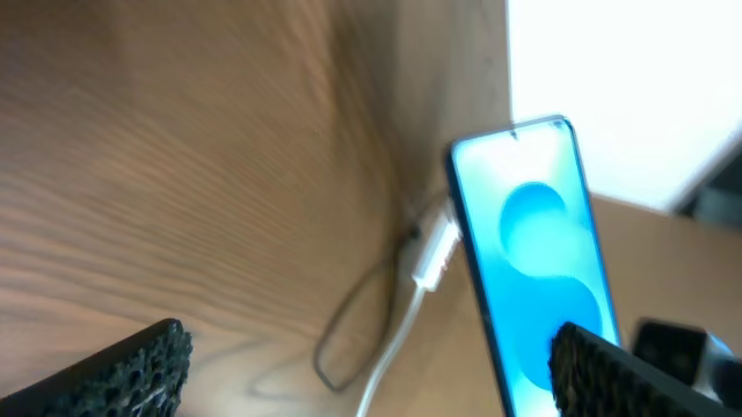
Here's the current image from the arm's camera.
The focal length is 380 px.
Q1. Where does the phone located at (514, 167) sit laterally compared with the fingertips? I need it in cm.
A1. Right 6.4 centimeters.

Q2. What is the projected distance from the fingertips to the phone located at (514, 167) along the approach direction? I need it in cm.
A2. 9.1 centimeters.

